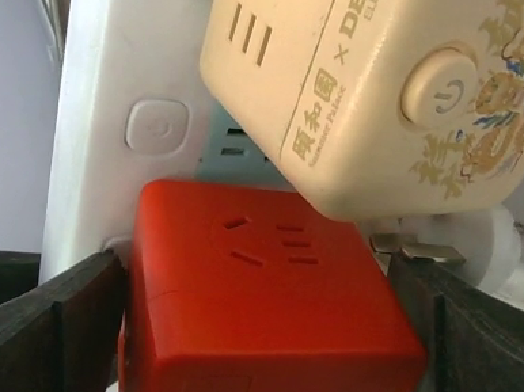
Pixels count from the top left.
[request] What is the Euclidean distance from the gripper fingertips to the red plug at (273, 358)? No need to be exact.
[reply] 0.05 metres.
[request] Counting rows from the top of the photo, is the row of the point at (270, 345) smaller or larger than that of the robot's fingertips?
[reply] Larger.
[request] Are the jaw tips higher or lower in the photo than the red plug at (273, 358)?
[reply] Higher.
